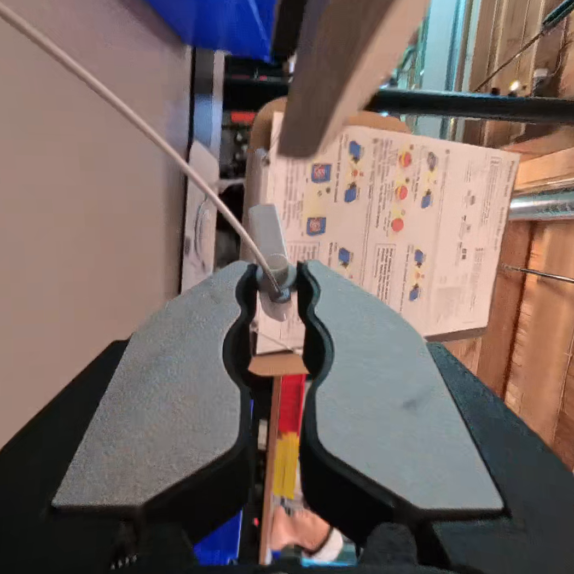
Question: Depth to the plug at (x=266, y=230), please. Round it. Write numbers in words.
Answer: six inches

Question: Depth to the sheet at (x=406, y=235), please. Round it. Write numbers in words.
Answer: twenty-four inches

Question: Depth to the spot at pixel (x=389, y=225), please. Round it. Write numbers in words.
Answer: twenty-four inches

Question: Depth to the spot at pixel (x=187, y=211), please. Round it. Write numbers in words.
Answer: twenty-two inches

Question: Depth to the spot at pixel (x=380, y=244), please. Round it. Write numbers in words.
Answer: twenty-four inches

